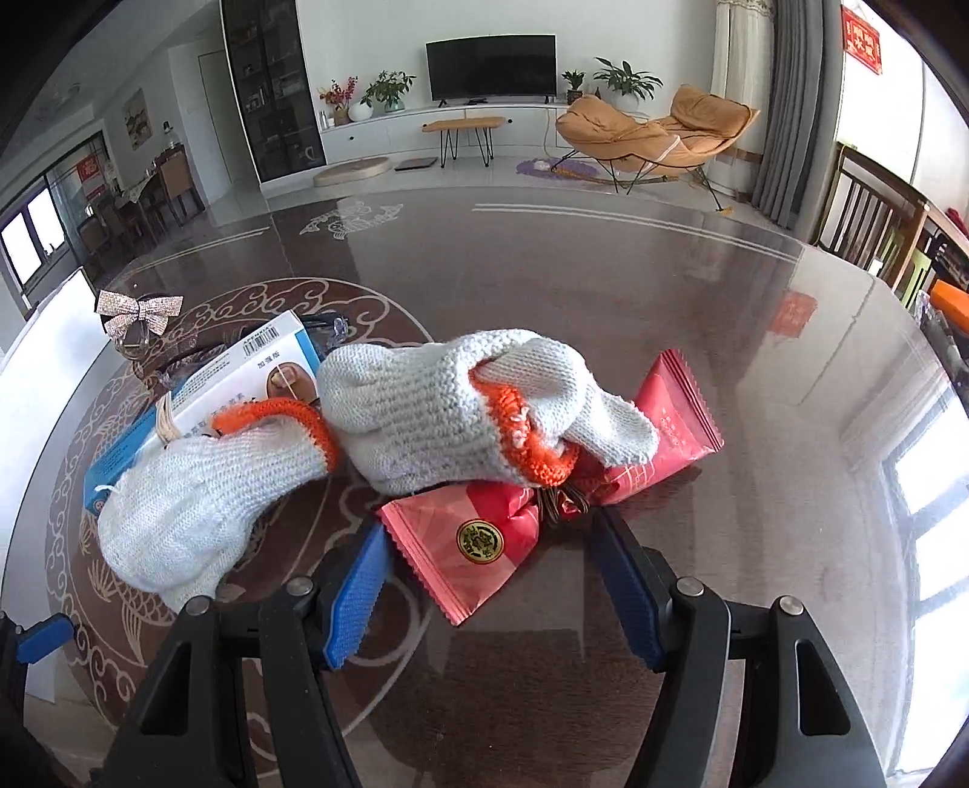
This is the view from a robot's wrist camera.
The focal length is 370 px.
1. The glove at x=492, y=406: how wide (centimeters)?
3.8 centimeters
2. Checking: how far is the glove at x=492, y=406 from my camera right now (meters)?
0.087 meters
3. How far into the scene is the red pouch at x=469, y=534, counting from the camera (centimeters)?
9.8 centimeters
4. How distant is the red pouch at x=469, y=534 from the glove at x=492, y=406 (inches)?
1.4 inches
